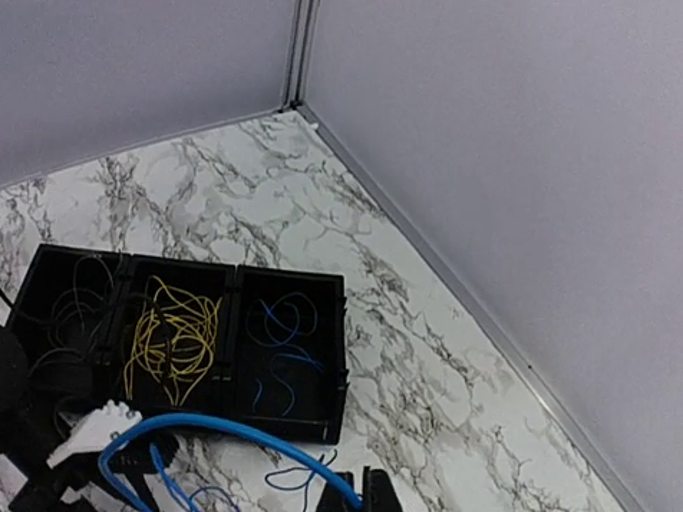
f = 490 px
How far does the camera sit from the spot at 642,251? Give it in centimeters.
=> 43.8 cm
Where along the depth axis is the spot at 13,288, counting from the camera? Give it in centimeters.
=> 54.7 cm
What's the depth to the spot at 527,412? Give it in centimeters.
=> 56.7 cm
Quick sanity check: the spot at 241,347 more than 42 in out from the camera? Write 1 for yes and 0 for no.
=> 0
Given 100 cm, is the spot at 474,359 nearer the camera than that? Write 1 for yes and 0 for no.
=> 1
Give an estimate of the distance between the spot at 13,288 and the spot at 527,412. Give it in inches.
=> 26.5 in
